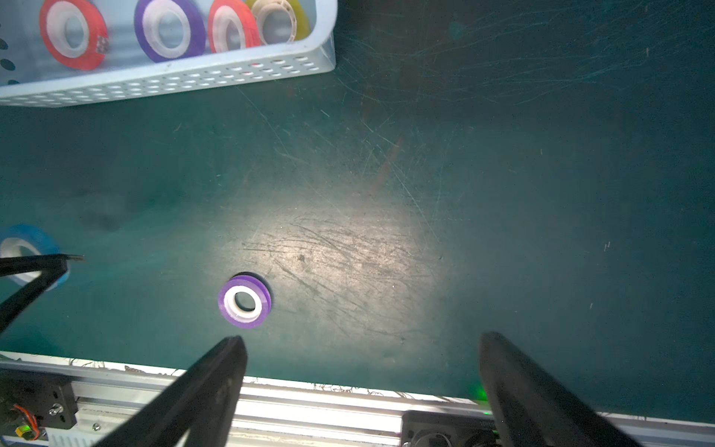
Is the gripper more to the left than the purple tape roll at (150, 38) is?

Nope

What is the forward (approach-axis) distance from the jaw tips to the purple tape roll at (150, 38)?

18.4 centimeters

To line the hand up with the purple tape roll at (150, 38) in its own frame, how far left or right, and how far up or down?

Left: 17.5 centimeters, then up: 11.8 centimeters

